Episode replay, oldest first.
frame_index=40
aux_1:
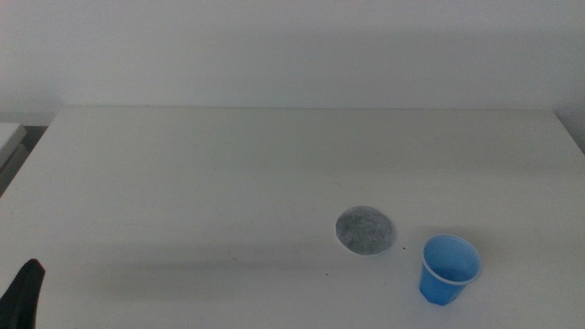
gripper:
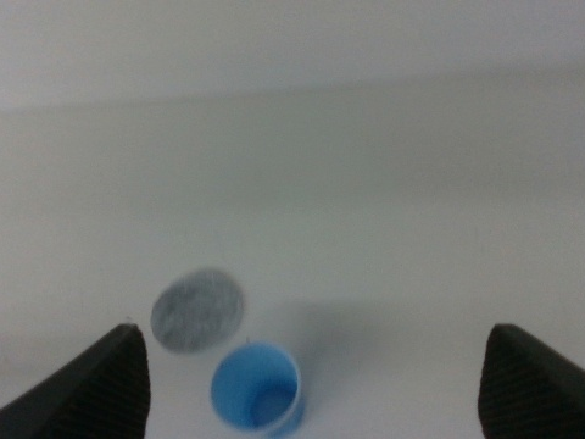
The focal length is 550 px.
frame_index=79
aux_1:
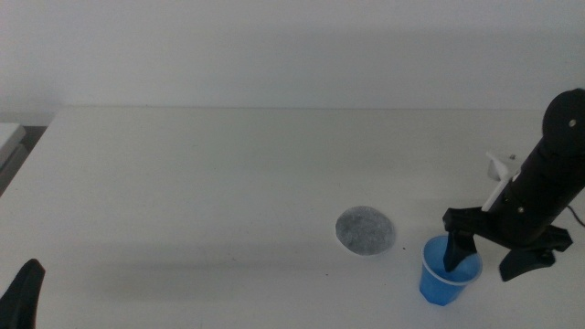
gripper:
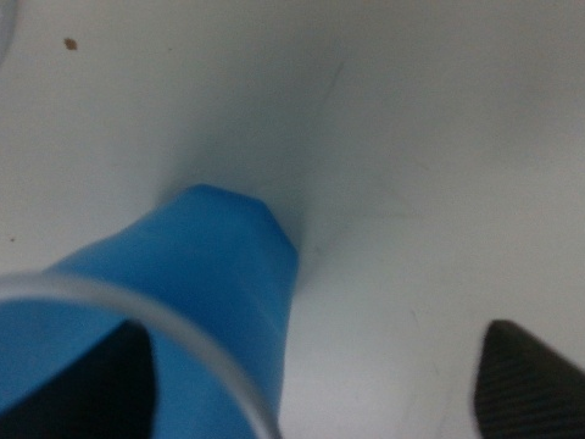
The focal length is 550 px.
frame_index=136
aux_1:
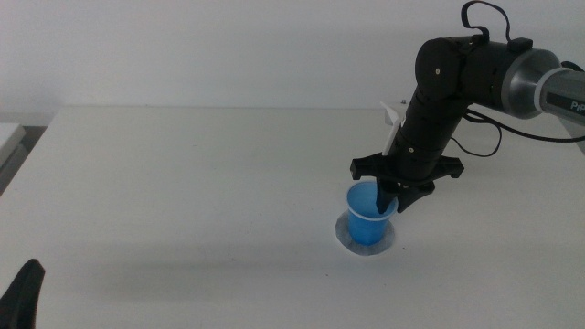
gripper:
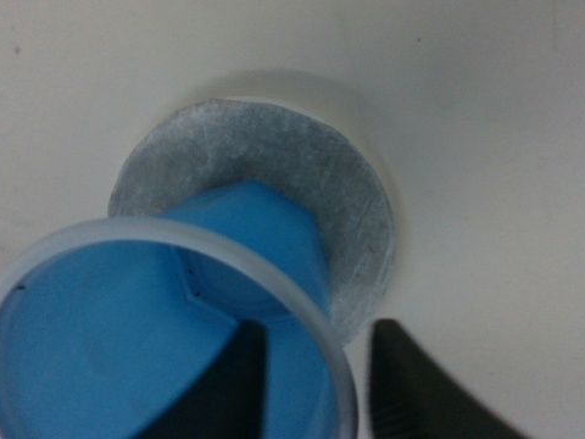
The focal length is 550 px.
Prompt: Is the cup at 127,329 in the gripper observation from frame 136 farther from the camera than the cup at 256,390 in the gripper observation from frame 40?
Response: No

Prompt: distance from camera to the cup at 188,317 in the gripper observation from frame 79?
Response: 11.7 cm

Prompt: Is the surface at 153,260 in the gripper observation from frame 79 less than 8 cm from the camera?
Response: No

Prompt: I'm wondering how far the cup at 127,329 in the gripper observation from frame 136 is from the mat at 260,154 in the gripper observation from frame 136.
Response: 6.5 cm

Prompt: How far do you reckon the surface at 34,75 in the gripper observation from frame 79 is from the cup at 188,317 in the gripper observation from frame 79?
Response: 8.4 cm

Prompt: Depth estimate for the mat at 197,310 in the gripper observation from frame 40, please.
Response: 53.7 cm

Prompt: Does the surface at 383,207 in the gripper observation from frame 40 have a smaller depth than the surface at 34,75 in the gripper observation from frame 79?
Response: No

